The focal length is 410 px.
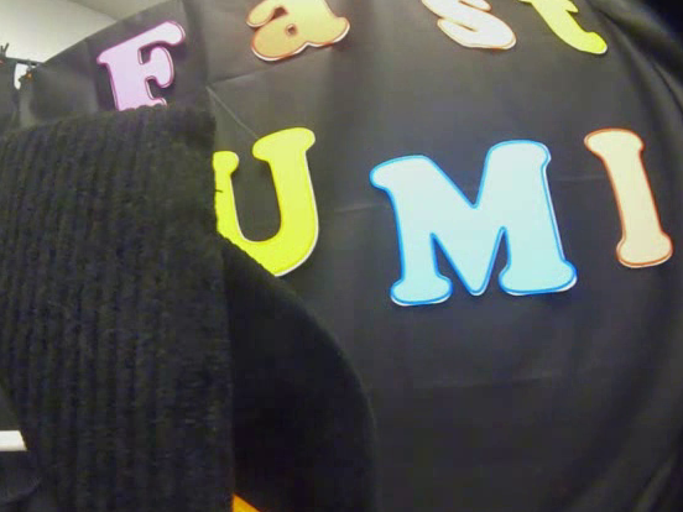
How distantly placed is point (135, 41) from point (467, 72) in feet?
2.916

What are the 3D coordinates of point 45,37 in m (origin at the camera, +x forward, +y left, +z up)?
(1.947, 1.883, 2.021)

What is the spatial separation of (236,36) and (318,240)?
2.067 ft

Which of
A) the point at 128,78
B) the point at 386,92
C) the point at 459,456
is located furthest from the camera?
the point at 128,78

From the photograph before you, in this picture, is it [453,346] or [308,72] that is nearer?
[453,346]

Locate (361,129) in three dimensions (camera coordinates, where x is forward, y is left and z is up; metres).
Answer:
(0.755, -0.059, 0.278)

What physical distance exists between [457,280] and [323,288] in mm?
247

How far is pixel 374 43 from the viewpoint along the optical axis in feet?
2.510

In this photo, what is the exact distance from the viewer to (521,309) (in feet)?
2.143

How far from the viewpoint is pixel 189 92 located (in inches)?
33.70

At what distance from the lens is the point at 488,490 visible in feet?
2.052

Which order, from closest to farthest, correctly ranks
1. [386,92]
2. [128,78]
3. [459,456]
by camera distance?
1. [459,456]
2. [386,92]
3. [128,78]

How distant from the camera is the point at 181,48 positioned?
87.1 cm

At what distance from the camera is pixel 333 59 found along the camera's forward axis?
78.4 centimetres

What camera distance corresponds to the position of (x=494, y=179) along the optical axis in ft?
2.253

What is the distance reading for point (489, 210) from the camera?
683 mm

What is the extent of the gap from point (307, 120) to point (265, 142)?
0.342 feet

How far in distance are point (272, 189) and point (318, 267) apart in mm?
199

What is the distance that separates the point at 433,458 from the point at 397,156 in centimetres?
62.1

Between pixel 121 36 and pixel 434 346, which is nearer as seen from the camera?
pixel 434 346

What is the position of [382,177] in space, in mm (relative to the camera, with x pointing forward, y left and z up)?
(733, -85, 163)

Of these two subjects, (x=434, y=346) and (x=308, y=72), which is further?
(x=308, y=72)

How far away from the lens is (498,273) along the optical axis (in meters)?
0.669
